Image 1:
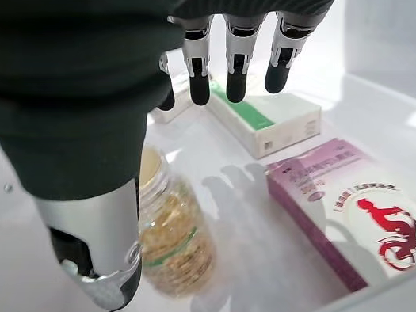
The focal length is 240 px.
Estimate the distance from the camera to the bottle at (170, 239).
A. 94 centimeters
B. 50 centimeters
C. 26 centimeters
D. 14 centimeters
D.

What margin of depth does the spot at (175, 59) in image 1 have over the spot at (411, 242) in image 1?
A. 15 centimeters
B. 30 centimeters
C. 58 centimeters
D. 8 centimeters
B.

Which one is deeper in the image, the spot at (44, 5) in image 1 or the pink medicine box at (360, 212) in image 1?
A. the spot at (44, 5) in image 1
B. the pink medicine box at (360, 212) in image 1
B.

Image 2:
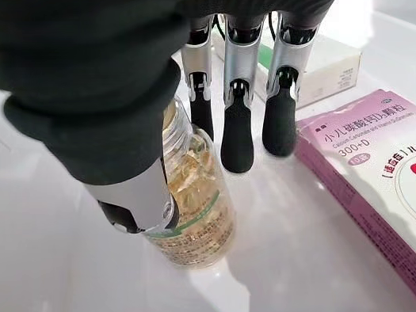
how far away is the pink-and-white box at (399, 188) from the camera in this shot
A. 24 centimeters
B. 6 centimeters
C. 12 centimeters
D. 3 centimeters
C.

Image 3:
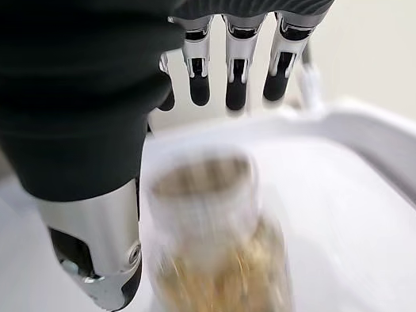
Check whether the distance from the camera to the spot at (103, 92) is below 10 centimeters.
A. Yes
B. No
A.

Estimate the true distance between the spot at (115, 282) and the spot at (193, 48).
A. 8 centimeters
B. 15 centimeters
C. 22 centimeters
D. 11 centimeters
D.

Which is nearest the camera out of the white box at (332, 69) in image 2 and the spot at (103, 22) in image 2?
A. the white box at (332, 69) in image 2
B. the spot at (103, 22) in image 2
B.

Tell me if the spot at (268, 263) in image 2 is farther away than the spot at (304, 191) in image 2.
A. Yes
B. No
B.

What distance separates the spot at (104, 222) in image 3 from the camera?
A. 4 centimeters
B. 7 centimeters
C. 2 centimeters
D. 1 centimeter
B.

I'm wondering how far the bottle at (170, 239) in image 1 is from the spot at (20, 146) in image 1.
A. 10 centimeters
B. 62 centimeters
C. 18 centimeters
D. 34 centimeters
A.

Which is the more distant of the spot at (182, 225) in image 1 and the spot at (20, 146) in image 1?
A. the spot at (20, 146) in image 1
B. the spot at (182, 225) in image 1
B.

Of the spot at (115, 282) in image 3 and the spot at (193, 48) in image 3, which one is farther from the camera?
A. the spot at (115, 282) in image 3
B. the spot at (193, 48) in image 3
B.

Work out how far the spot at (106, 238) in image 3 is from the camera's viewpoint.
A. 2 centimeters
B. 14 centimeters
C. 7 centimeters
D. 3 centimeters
C.

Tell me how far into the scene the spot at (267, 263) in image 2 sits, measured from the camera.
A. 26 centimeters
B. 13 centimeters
B.

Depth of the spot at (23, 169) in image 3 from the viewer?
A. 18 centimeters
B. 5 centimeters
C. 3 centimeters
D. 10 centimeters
B.

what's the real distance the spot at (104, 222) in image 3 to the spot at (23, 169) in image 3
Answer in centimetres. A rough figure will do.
2 centimeters

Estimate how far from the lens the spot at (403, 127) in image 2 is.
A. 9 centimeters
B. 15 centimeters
B.

